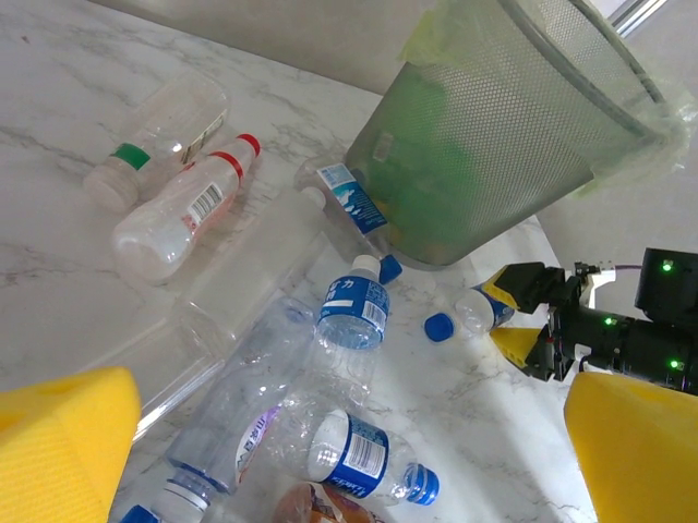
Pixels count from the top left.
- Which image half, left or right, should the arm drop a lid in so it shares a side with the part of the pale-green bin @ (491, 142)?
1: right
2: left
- 1
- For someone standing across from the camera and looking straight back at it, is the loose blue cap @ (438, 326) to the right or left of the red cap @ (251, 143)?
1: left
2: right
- 1
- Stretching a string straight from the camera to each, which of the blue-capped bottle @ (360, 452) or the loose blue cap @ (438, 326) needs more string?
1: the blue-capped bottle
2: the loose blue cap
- 2
